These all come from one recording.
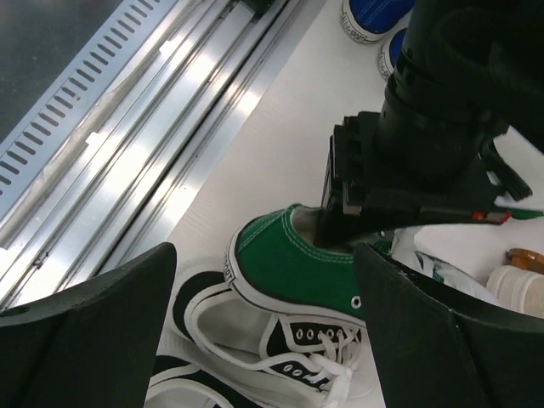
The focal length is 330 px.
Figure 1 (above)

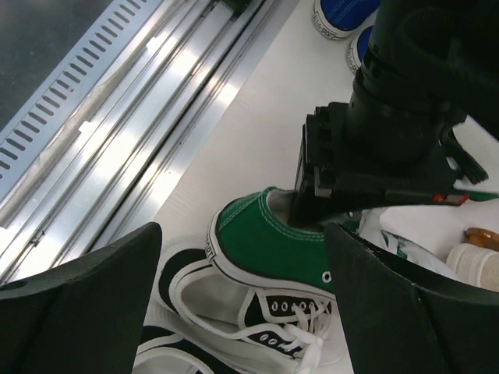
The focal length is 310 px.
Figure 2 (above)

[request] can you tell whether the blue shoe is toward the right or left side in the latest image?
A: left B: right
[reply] B
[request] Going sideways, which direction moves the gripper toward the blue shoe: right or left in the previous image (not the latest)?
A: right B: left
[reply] A
